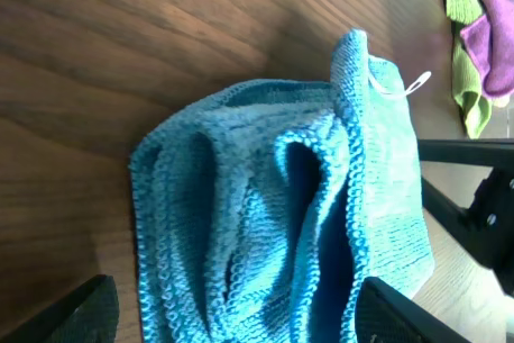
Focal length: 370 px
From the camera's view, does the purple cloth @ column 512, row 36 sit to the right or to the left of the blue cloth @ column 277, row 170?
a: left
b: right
b
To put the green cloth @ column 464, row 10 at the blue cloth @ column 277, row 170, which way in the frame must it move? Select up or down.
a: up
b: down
b
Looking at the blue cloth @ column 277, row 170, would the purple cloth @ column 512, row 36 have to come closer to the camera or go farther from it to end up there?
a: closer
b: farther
a
